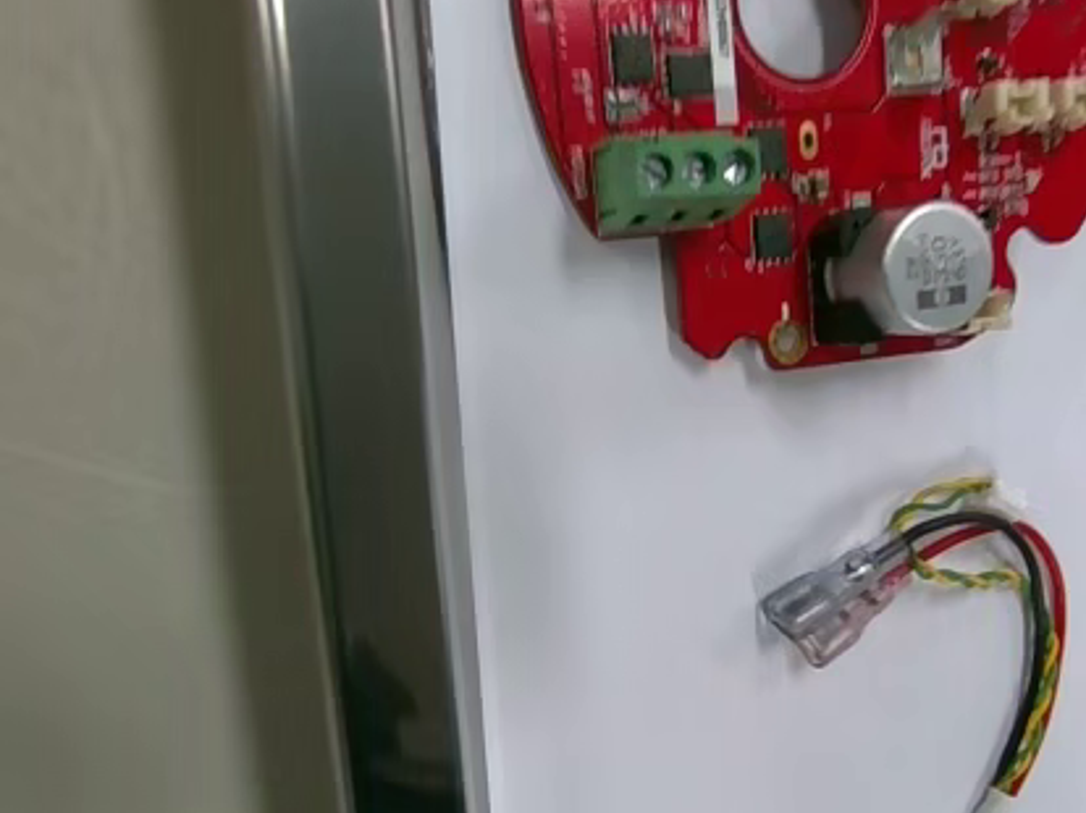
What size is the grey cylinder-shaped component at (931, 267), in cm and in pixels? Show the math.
Physical size ~ 2.0 cm
Opposite edges: (827, 267), (992, 267)
Size in the image = 992 - 827 = 165 px
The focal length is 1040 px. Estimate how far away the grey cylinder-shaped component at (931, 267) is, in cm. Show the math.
Distance = focal length * physical size / size in the image = 1040 * 2.0 / 165 = 12.6 cm
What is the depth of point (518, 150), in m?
0.123
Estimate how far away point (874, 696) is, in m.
0.164
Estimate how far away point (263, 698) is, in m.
0.119
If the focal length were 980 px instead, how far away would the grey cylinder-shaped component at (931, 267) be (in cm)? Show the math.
Distance = focal length * physical size / size in the image = 980 * 2.0 / 165 = 11.9 cm
